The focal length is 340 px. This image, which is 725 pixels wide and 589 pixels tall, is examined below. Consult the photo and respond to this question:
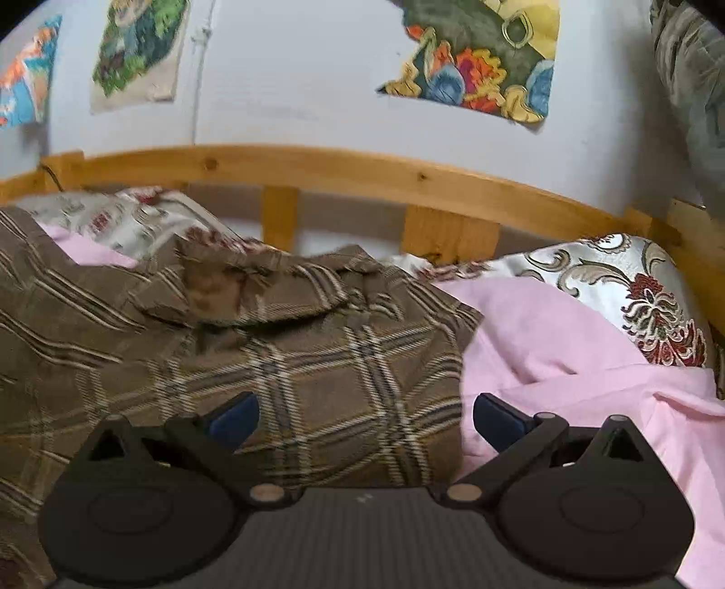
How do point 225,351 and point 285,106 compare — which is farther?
point 285,106

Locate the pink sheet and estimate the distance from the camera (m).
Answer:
(567,345), 0.227 m

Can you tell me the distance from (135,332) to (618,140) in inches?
25.86

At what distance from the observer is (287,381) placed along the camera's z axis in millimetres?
213

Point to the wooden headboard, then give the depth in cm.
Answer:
(345, 170), 38.5 cm

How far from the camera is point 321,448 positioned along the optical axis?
7.24 inches

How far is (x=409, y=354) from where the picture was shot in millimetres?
224

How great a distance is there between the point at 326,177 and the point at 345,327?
9.33 inches

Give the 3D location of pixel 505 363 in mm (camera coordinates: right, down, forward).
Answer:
(109, 38, 254)

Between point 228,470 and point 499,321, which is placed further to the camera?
point 499,321

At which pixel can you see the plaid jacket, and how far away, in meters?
[317,363], 0.222 meters

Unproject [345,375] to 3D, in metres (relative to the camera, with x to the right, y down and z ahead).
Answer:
(-0.015, 0.037, 0.213)

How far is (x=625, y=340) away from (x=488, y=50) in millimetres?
405

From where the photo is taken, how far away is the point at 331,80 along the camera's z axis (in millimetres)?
389

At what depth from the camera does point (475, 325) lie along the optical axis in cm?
26.9

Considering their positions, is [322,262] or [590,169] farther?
[590,169]

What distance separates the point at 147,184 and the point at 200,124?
129 millimetres

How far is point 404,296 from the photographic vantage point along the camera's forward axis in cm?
28.4

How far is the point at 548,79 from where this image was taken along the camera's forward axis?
1.101ft

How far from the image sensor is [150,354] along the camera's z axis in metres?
0.225
